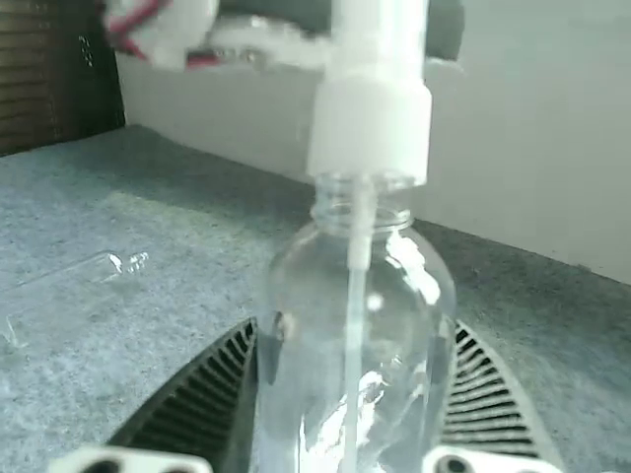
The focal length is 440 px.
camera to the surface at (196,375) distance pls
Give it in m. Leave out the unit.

0.093

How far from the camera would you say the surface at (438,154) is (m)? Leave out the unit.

0.480

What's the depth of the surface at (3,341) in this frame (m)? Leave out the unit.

0.314

